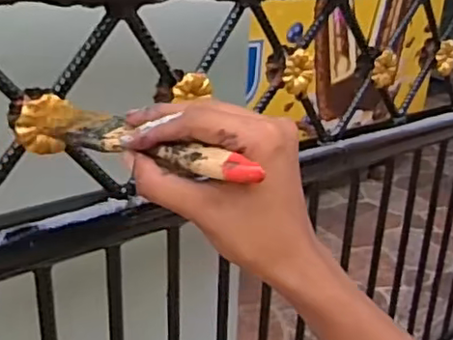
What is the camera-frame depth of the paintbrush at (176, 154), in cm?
36.7
